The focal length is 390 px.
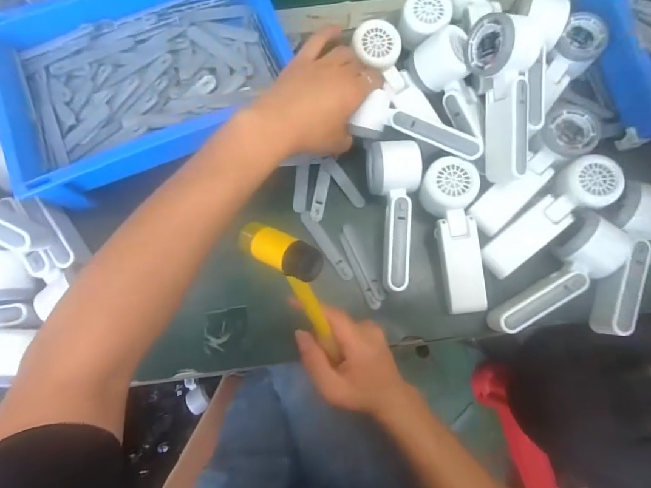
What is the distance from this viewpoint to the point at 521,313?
15.58 inches

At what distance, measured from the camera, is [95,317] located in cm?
25.5

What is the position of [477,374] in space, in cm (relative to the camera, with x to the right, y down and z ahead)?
(43.2, 37.1, 111.8)

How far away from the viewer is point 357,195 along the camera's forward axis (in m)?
0.463

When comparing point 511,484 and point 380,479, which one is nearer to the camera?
point 380,479

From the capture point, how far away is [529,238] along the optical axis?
42.4 centimetres

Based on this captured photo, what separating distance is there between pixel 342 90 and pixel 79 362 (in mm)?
298

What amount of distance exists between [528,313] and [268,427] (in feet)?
1.175

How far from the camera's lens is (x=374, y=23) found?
1.470ft

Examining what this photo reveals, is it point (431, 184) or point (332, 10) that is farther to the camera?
point (332, 10)

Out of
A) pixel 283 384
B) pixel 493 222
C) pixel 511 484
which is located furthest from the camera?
pixel 511 484

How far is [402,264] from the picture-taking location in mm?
414

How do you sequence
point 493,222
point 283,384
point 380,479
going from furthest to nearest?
1. point 283,384
2. point 380,479
3. point 493,222

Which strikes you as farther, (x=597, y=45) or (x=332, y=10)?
(x=332, y=10)

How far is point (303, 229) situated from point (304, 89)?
0.533 ft

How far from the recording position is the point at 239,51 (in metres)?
0.448

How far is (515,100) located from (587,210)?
139mm

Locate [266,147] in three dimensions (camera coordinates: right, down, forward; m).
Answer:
(-0.050, -0.081, 0.329)

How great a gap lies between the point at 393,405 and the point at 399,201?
203mm

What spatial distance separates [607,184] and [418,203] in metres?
0.191

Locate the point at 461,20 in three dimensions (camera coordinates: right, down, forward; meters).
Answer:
(0.159, -0.260, 0.457)

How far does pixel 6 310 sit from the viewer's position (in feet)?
1.309

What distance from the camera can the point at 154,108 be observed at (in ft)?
1.394
